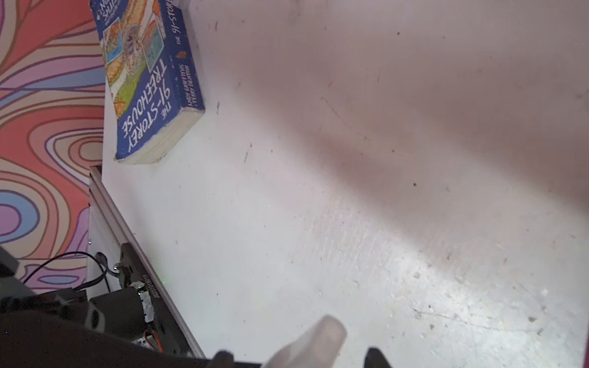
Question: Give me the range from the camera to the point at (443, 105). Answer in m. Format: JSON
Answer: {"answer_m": 0.161}

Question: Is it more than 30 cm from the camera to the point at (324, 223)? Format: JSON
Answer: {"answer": false}

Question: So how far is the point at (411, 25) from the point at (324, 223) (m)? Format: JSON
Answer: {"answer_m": 0.119}

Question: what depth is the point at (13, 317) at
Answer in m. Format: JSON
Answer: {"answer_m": 0.105}

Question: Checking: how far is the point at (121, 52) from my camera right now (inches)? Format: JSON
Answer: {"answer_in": 15.0}

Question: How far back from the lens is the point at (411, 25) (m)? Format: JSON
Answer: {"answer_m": 0.168}

